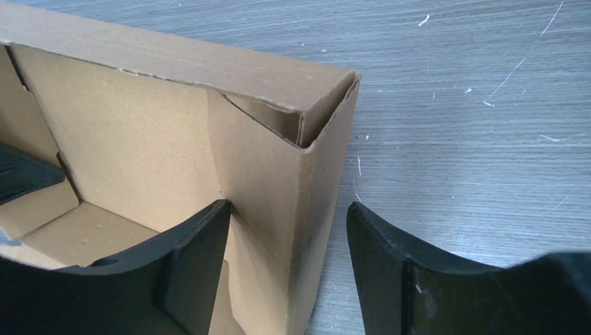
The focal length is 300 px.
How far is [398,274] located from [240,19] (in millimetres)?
299

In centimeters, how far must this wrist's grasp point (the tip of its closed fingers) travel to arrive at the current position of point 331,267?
12.0

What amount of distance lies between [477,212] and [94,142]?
0.971 ft

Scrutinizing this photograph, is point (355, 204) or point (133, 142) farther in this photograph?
point (133, 142)

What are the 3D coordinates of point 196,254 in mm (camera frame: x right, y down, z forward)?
(-32, 28, 100)

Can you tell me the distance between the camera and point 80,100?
20.6 centimetres

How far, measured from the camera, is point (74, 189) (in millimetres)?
294

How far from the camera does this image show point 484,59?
9.43 inches

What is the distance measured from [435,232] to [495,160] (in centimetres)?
7.1

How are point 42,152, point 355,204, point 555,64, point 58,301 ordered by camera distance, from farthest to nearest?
1. point 42,152
2. point 555,64
3. point 355,204
4. point 58,301

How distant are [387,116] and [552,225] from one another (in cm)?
14.1

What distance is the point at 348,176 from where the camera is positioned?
254mm

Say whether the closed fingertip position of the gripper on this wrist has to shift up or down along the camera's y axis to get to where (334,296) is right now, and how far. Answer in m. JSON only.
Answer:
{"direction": "down", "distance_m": 0.083}

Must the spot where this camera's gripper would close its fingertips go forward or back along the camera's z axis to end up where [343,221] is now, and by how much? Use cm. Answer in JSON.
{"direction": "forward", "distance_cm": 10.0}

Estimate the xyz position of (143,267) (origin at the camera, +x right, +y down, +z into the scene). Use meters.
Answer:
(-0.034, 0.022, 0.069)

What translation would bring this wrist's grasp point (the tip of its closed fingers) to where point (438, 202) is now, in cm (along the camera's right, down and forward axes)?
(11.7, 0.6, 8.4)

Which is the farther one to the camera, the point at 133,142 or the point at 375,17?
the point at 375,17

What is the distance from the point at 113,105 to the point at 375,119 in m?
0.197

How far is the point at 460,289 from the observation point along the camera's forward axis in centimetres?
5.0

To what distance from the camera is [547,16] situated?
23.3 cm

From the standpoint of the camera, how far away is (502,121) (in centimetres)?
23.0

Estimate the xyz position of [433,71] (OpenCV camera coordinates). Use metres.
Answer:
(0.118, -0.083, 0.249)

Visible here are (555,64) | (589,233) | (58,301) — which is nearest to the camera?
(58,301)

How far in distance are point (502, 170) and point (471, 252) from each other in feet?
0.216

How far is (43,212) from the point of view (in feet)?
0.870

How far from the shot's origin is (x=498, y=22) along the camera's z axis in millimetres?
241

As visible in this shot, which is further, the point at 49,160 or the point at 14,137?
the point at 49,160
